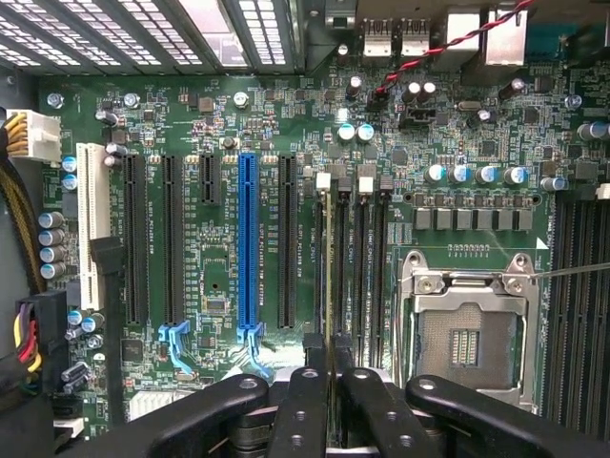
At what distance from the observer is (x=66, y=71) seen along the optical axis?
0.19m

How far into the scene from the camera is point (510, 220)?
7.55 inches

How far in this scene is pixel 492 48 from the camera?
163 mm

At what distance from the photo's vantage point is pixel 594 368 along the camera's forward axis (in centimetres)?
19.8

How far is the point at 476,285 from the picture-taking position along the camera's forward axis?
0.643 feet

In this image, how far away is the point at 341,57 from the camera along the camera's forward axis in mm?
186

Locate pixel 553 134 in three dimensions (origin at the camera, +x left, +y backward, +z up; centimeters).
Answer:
(-12.9, -19.2, 5.2)

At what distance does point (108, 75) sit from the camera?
7.81 inches

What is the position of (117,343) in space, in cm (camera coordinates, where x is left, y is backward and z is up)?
(10.2, -20.5, -6.0)

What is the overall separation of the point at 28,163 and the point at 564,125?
0.911 feet

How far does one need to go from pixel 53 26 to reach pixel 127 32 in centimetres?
2.7

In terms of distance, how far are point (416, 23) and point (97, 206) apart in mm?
180

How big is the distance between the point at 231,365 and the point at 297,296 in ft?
0.18

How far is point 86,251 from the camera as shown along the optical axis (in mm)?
191

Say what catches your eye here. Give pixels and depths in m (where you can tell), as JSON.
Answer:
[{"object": "ram", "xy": [329, 272]}, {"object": "CPU socket", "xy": [467, 334], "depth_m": 0.199}]
